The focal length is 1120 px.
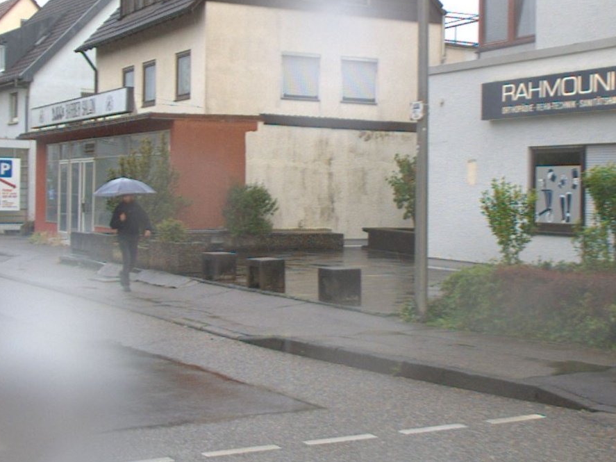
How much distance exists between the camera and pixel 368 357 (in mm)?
10247

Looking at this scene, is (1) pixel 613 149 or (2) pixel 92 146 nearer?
(1) pixel 613 149

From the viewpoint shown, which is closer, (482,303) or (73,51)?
(482,303)

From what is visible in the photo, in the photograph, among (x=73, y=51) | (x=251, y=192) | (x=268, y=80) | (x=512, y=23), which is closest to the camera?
(x=512, y=23)

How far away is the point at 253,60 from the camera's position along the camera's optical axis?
30702 millimetres

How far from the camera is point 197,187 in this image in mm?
26900

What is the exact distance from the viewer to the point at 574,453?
273 inches

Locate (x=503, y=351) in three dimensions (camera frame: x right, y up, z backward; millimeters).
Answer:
(1778, -1034, -10215)

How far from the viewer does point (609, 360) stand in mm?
10113

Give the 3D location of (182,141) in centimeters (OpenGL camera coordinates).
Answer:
(-298, 204, -2668)

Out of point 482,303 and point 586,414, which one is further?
point 482,303

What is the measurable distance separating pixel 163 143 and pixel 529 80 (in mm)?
8748

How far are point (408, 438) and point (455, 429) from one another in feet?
1.37

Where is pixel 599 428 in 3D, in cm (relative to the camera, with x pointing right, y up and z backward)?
(194, -125, -752)

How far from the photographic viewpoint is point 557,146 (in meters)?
17.9

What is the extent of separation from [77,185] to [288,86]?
741 centimetres

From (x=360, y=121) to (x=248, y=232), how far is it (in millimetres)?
4318

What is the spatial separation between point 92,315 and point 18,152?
31.5 meters

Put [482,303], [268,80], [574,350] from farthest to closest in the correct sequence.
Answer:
[268,80], [482,303], [574,350]

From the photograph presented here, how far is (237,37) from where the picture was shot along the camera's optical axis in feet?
100

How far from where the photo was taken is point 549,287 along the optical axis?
1136cm

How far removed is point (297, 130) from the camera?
2811cm

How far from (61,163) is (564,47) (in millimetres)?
21143
